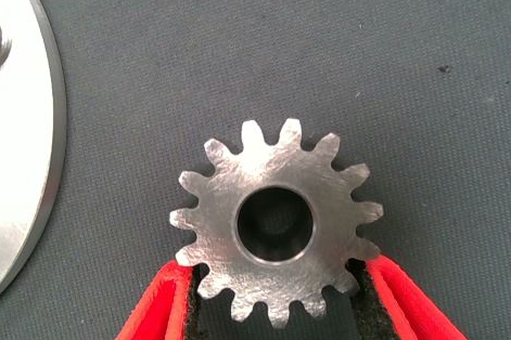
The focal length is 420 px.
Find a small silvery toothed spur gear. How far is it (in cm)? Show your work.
Position in the image: (277, 282)
Endpoints: (208, 266), (360, 164)
Span in pixels = √((360 - 208)² + (266 - 164)²) = 183 px
Actual span ≈ 3.7 cm
Depth = focal length · actual span / span in pixels = 420 · 3.7 / 183 = 8.5 cm
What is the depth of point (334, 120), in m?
0.103
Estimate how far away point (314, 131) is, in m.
0.103
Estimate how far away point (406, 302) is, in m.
0.075
